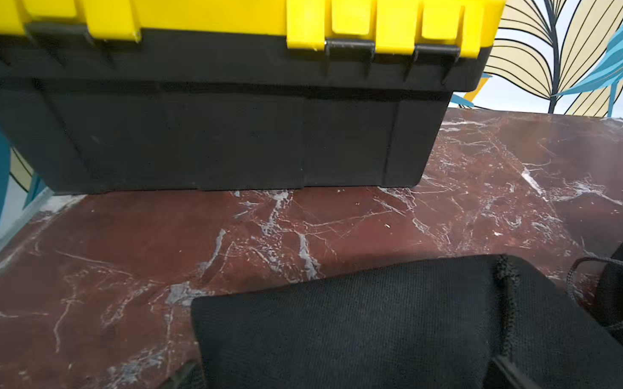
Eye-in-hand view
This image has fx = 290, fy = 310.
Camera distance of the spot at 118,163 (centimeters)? 24.7 cm.
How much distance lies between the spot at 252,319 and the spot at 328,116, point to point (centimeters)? 14.5 cm.
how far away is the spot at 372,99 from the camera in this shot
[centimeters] 20.7 cm.
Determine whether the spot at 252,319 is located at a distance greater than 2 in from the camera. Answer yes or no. Yes.
